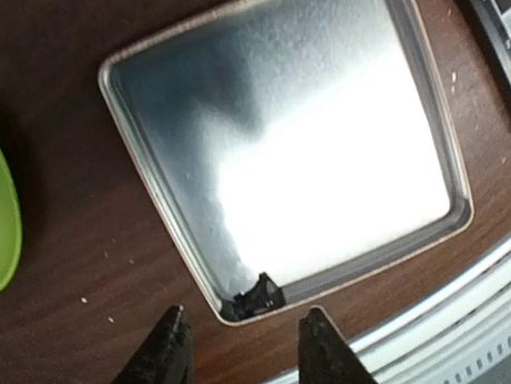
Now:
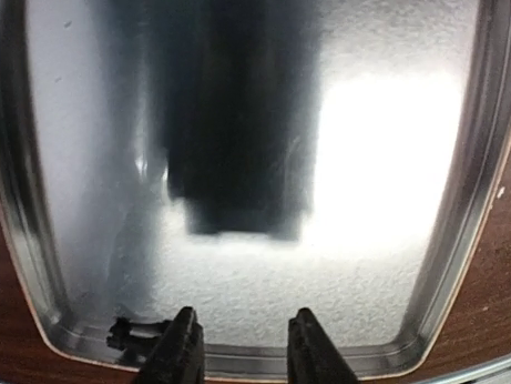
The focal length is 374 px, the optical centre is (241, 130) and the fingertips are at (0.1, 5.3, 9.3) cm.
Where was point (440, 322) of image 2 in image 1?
[467, 184]
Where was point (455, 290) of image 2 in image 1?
[460, 159]
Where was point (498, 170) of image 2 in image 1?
[434, 71]
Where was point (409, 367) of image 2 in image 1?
[467, 220]
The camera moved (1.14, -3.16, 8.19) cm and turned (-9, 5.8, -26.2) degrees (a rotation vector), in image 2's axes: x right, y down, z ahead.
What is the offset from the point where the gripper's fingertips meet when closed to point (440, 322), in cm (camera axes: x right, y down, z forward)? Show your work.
Same point in image 1: (467, 184)
Lens distortion: too large to triangulate
Depth by eye ≈ 12.2 cm
Right of the camera ≈ 8.0 cm
Down from the camera ≈ 7.7 cm
Offset = (right, down, depth) - fingertips = (8.0, 7.7, 12.2) - (0.1, 5.3, 9.3) = (7.9, 2.4, 2.9) cm
Is that point where the fingertips would close? no
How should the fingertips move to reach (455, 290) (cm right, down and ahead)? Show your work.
Same point in image 1: (460, 159)
Lens distortion: too large to triangulate
Depth by eye ≈ 12.0 cm
Right of the camera ≈ 8.3 cm
Down from the camera ≈ 6.2 cm
Offset = (right, down, depth) - fingertips = (8.3, 6.2, 12.0) - (0.1, 5.3, 9.3) = (8.2, 0.9, 2.7) cm
Is that point where the fingertips would close? no
